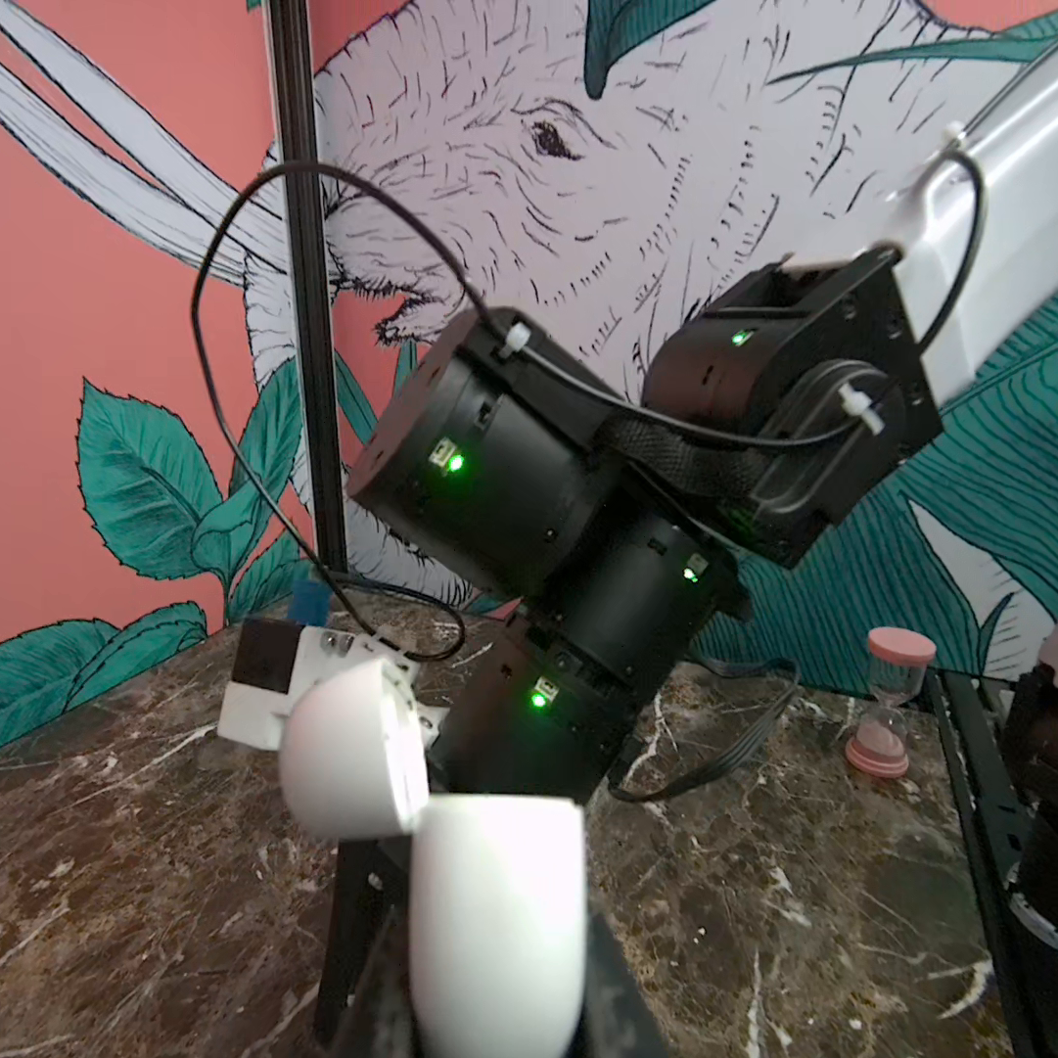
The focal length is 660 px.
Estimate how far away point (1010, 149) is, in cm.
19.4
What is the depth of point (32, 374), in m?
0.582
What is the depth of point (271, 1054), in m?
0.325
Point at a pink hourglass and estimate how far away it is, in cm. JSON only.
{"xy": [899, 650], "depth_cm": 48.5}
